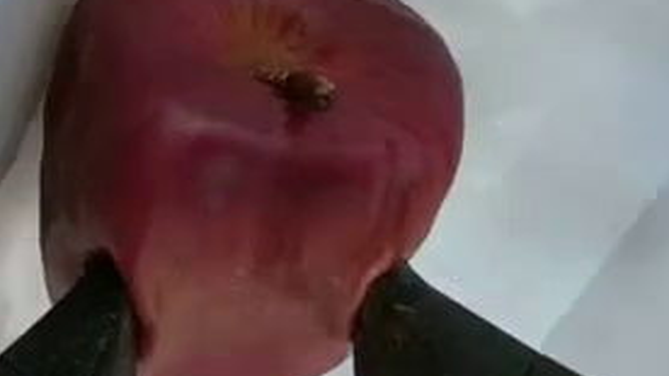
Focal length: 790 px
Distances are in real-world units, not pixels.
- What's the distance between the spot at pixel (255, 3) and the spot at pixel (95, 219)?
- Around 35 mm
- depth of the spot at pixel (255, 3)
- Around 104 mm
- Tell me how far into the scene the spot at pixel (207, 357) sits, measured from the camera.
- Around 102 mm
